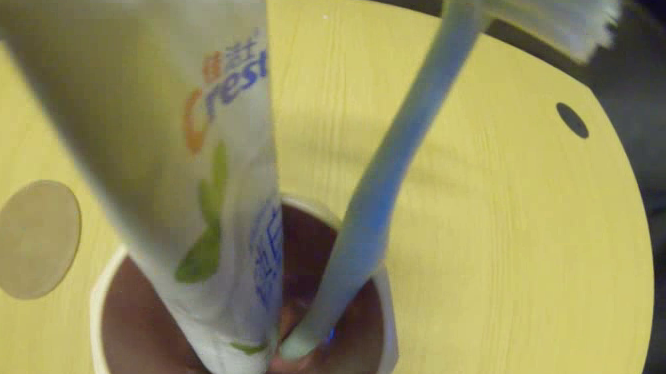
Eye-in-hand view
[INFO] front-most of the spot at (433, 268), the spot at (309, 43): The spot at (433, 268).
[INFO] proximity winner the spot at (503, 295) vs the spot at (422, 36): The spot at (503, 295).
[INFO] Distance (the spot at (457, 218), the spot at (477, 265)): 0.038 m.
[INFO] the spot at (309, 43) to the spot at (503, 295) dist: 0.274 m.
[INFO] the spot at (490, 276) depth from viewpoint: 0.196 m.
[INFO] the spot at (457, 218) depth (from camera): 0.210 m.
